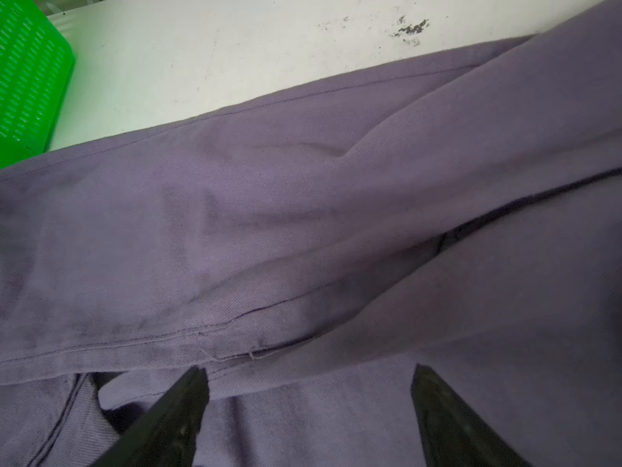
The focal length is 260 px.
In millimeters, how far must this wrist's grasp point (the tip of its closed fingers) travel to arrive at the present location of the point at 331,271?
79

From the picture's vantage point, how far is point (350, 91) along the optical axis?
0.741ft

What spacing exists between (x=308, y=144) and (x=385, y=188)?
7.4 centimetres

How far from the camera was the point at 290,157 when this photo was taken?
21.2cm

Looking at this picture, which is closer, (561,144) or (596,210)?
(596,210)

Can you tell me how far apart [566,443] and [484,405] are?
3.9 centimetres

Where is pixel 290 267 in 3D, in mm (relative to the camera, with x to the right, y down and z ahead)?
(-13, 21, 174)

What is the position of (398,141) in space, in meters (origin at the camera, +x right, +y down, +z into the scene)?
(0.058, -0.057, 0.174)

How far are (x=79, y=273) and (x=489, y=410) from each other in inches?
13.17

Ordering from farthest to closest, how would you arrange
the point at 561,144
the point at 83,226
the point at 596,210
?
the point at 83,226
the point at 561,144
the point at 596,210

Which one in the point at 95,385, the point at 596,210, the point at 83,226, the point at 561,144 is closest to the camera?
the point at 596,210

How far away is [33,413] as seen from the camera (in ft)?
0.708

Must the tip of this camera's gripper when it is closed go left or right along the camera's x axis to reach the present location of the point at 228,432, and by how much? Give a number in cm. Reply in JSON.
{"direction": "left", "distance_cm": 5.4}

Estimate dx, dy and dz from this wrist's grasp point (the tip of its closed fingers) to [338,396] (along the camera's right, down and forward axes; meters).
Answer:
(0.017, 0.045, 0.068)

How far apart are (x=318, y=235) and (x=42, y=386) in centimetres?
26.2

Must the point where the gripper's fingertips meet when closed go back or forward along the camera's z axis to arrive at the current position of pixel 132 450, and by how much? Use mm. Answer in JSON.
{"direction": "back", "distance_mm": 36}

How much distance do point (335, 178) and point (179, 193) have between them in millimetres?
145

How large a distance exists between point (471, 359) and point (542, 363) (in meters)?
0.035

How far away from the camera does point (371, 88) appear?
0.727 feet

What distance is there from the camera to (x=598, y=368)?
0.455ft

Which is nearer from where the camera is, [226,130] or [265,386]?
[265,386]

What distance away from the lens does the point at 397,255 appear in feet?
0.549

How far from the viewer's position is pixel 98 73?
32.9 centimetres

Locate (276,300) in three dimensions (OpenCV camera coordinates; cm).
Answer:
(-2.3, 4.1, 17.2)

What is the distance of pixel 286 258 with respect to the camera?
18.3 cm

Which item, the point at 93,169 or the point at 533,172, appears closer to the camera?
the point at 533,172

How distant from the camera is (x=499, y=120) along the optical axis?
0.539ft
